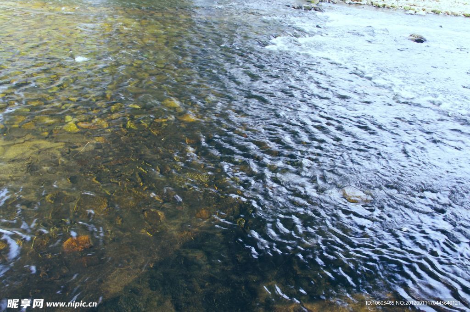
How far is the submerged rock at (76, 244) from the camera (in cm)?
316.4
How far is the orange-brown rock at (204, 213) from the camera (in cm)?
367.6
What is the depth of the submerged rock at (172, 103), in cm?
592.2
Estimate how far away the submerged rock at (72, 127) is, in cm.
494.9
